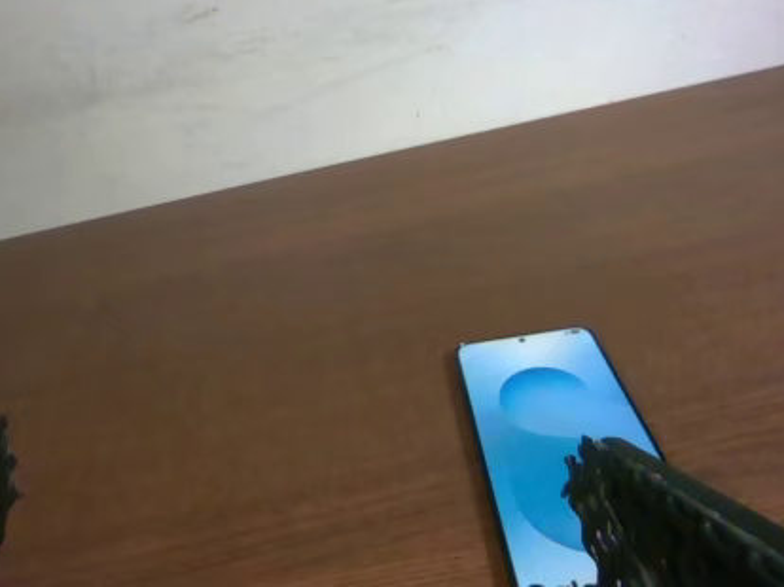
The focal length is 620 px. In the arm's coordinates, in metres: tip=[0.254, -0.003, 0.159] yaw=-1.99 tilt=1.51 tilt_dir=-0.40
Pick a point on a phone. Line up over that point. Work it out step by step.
Phone: pixel (550, 398)
Spot straight below the gripper: below the picture
Gap right in the picture ≈ 0.089 m
Gap up in the picture ≈ 0.162 m
Picture right, in the arm's axes = (cos(yaw), sin(yaw)) = (cos(-1.99), sin(-1.99)) = (-0.407, -0.913)
Picture up, in the arm's axes = (-sin(yaw), cos(yaw)) = (0.913, -0.407)
Move = gap right * picture right + gap up * picture up = 0.089 * (-0.407, -0.913) + 0.162 * (0.913, -0.407) = (0.112, -0.147) m
Target = tip + move = (0.254, -0.003) + (0.112, -0.147) = (0.366, -0.150) m
Length of the move = sqrt(0.112^2 + (-0.147)^2) = 0.185 m
Lined up before the move (within 0.02 m)? 0.185 >= 0.02, so no
